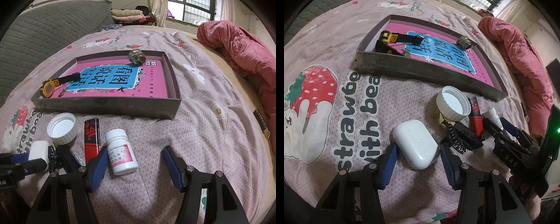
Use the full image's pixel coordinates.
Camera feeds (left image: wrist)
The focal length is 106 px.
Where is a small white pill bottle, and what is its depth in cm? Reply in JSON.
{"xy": [120, 151], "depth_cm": 10.3}
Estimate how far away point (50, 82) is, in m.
0.175
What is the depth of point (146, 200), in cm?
8.9
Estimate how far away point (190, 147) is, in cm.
11.8
